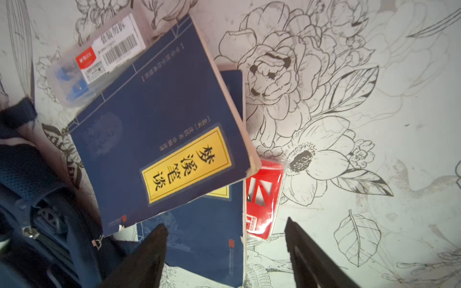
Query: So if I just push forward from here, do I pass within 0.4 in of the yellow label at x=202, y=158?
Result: no
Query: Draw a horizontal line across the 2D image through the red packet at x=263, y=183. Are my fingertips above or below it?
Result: below
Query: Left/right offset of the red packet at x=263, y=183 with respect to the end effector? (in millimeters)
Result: 38 right
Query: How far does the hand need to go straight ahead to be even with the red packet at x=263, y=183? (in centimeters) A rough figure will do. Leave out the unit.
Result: 6
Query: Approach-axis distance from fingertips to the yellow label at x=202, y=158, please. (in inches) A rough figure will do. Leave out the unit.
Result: 2
